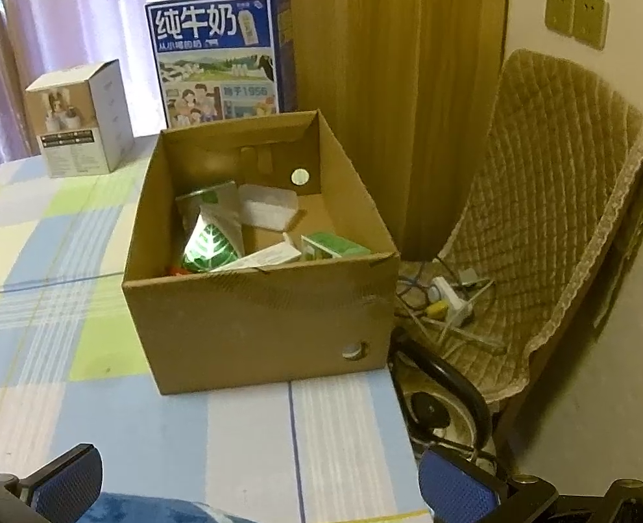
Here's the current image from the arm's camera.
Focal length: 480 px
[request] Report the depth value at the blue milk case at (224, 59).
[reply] 29.5 in.
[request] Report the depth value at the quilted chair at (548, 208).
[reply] 30.8 in.
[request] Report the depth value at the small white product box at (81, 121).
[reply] 28.7 in.
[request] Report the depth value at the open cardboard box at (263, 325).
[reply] 15.3 in.
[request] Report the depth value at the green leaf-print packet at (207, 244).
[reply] 20.9 in.
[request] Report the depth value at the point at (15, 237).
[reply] 25.5 in.
